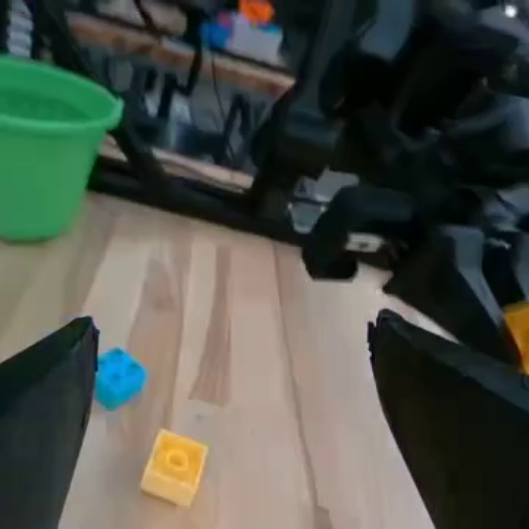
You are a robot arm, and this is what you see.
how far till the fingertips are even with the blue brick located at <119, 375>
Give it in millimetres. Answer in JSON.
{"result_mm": 184}
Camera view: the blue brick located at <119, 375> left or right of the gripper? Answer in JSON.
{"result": "left"}
